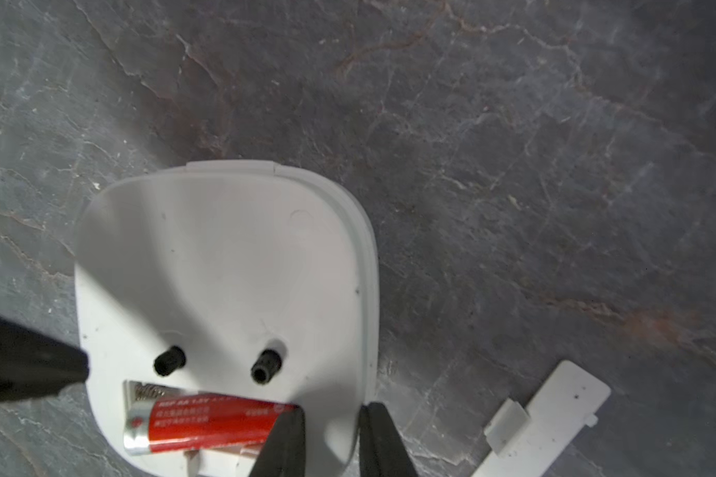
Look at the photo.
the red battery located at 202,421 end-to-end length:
1.7 inches
